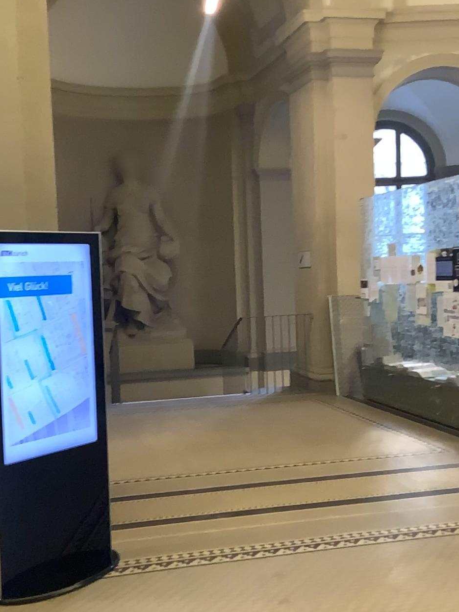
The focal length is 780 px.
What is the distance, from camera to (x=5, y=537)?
368 cm

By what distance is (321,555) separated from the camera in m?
4.27

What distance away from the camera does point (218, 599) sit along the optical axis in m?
3.71

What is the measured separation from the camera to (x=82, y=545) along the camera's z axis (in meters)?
4.12

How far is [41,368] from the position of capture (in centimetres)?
406

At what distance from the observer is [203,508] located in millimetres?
4997
